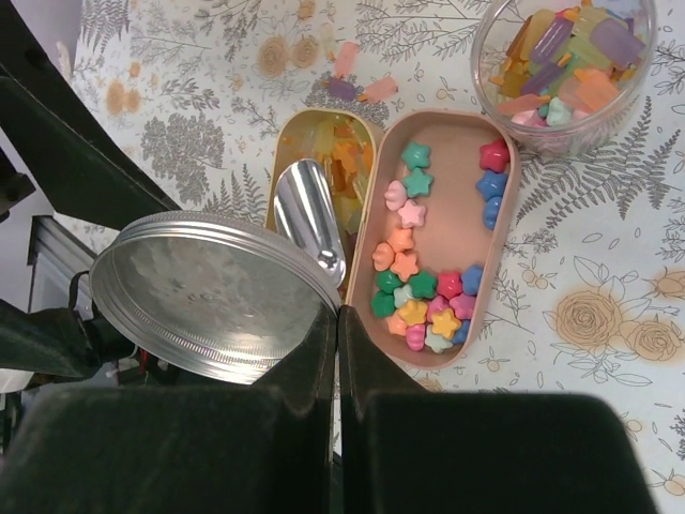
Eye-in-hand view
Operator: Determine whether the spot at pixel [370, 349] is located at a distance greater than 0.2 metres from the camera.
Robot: nope
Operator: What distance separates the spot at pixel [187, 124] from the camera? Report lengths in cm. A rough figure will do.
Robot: It's 49 centimetres away.
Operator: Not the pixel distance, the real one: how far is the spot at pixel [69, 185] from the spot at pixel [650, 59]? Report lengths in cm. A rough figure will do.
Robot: Around 26 centimetres, point to point.
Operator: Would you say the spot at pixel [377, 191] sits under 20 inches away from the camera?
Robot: yep
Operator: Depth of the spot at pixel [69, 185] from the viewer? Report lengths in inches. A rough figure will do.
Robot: Depth: 7 inches.
